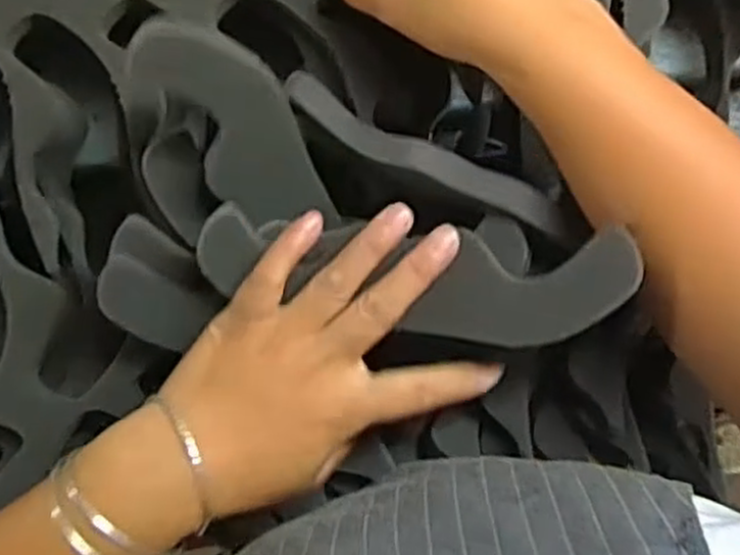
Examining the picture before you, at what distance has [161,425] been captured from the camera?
0.35 meters

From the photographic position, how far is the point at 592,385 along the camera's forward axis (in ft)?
1.35

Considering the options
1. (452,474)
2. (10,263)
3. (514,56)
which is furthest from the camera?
(10,263)

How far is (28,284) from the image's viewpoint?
1.420 feet

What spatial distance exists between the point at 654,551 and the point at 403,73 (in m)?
0.28

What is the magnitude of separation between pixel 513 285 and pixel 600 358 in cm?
8.2

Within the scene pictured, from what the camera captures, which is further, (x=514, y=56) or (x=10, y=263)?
(x=10, y=263)

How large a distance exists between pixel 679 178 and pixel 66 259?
1.054 feet

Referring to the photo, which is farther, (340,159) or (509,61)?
(340,159)

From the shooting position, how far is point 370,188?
0.46m

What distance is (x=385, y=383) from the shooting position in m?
0.37

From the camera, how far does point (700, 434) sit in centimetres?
43.5

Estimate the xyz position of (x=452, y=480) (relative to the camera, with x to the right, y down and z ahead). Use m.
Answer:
(0.033, 0.080, 0.314)

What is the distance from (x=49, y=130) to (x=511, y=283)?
10.35 inches

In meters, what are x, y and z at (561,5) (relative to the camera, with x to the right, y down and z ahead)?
(0.086, -0.122, 0.354)

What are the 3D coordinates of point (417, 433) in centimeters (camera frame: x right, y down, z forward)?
(2.6, 8.5, 43.3)

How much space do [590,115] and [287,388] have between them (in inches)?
7.14

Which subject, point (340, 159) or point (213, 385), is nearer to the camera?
point (213, 385)

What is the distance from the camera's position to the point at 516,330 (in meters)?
0.37

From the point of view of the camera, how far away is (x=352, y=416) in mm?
363

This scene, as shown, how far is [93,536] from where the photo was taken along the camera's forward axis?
33.4 centimetres

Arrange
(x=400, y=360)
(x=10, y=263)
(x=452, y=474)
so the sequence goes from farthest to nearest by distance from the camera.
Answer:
(x=10, y=263)
(x=400, y=360)
(x=452, y=474)

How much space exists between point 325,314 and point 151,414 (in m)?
0.09
